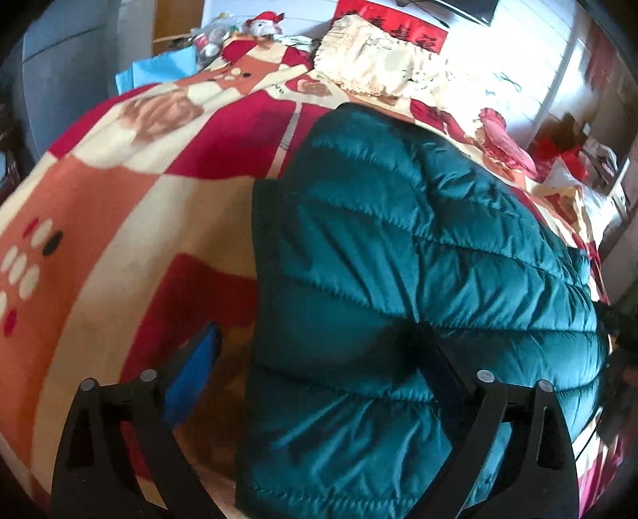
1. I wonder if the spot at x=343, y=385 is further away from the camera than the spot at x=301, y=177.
No.
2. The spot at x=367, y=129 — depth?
About 0.139 meters.
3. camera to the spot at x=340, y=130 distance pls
About 0.138 meters.
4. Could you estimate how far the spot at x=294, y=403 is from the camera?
About 0.089 meters.
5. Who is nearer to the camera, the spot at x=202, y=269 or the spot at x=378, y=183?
The spot at x=378, y=183.
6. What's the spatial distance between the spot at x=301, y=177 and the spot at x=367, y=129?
About 0.056 meters.
